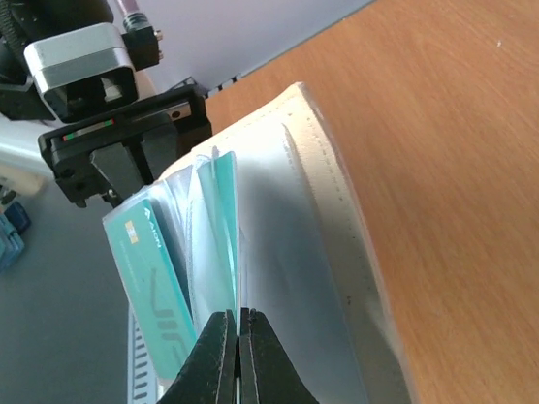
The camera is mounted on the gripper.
Query: how far do the fingers have to go forward to get to the card holder at (326, 259)
[cm] Tell me briefly.
Result: 3 centimetres ahead.
Query: lateral offset of the card holder at (326, 259) from the gripper fingers in cm? Tell me briefly.
Result: Just about 3 centimetres to the right.
